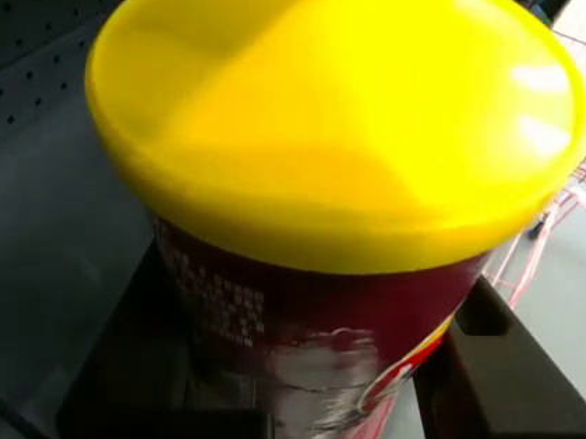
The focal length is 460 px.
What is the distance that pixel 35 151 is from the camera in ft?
1.058

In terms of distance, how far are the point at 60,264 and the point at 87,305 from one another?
0.035 m

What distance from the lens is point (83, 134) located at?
339 millimetres

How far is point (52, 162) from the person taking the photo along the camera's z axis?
1.044 ft

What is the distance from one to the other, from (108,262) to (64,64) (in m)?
0.173

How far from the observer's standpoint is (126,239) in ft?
0.947

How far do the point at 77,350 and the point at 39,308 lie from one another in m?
0.036

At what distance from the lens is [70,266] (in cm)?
27.1

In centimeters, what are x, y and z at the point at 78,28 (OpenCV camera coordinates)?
(-16.4, -14.7, 34.0)

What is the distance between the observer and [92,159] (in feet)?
1.063

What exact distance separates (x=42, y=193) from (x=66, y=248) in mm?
51

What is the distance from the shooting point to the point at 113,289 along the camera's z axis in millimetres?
267

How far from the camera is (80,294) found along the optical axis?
262 millimetres

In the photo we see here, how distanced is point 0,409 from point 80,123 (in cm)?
21.3

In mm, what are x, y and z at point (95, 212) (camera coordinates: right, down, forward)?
(-131, -4, 297)

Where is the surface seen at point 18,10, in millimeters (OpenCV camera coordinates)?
(-181, -139, 289)

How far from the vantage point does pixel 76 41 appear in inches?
13.47
